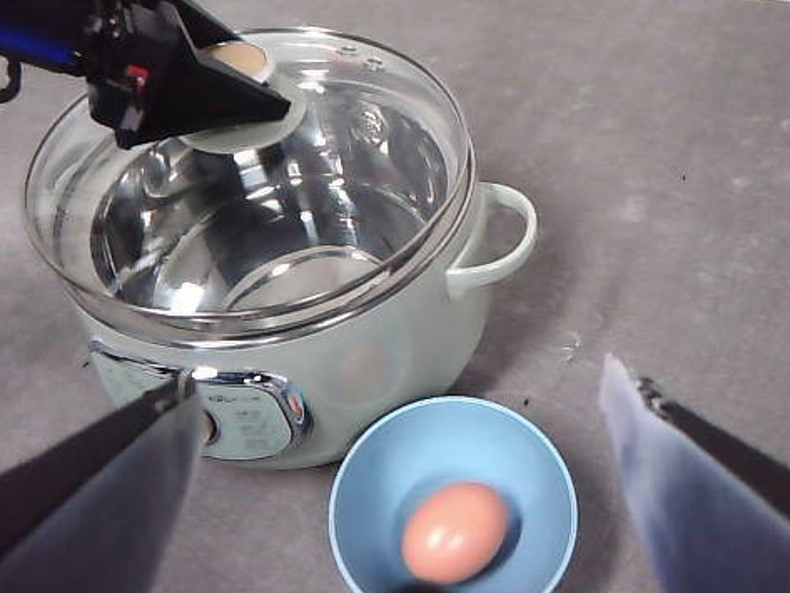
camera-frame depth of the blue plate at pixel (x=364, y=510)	396 mm
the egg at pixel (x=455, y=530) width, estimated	59 mm
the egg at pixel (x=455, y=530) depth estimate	375 mm
